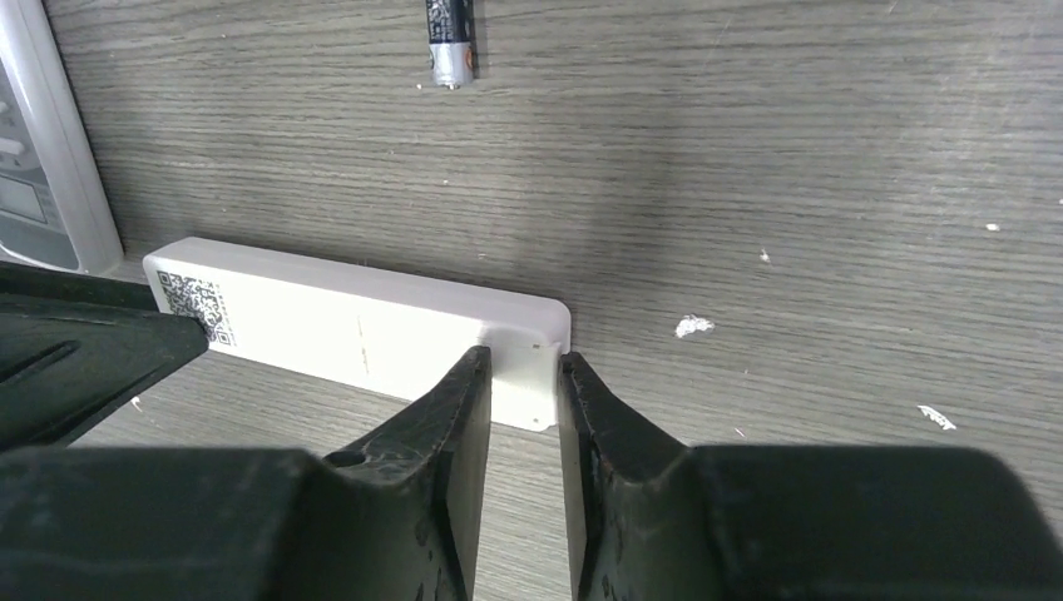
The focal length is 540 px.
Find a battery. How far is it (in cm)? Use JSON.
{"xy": [444, 25], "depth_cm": 12.6}
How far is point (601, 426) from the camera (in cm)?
9.1
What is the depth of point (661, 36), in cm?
11.9
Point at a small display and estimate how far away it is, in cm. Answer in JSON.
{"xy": [20, 203], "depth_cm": 19.9}
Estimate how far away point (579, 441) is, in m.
0.08
